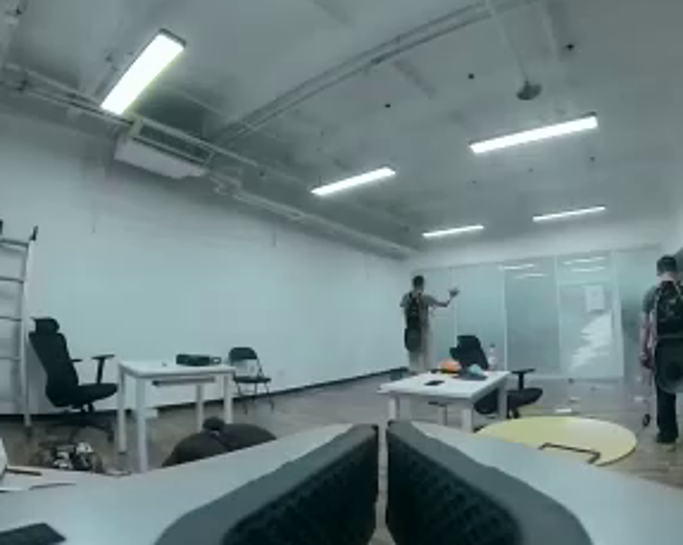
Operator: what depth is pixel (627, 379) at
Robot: 15.8 feet
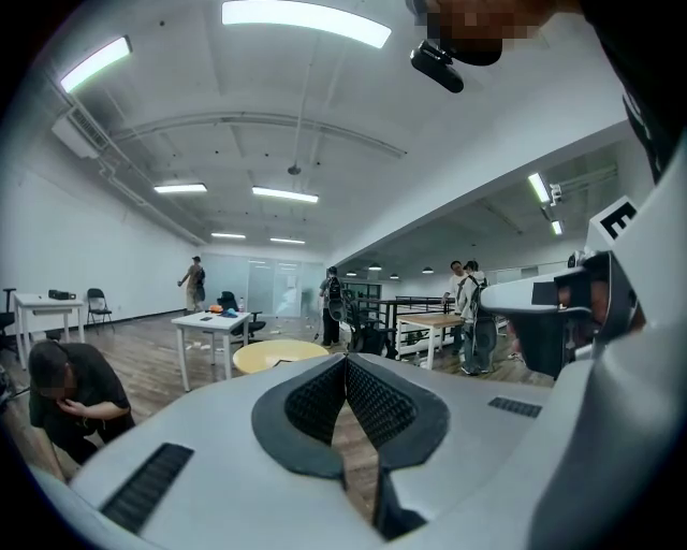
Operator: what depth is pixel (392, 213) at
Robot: 8.7 feet
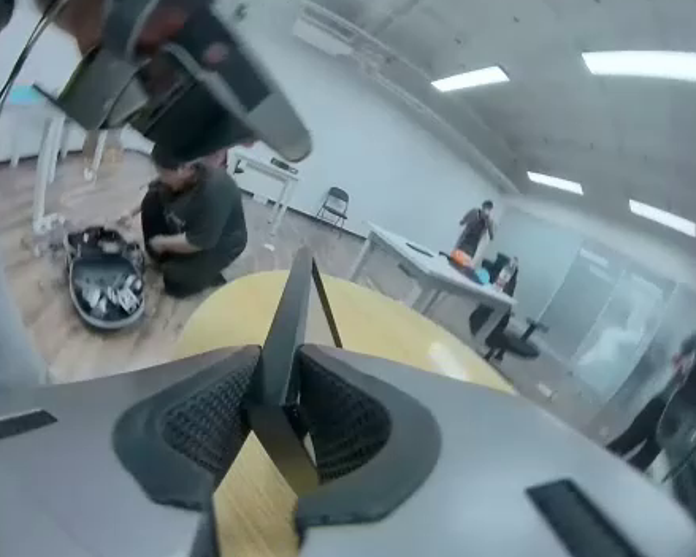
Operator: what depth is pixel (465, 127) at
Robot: 13.7 feet
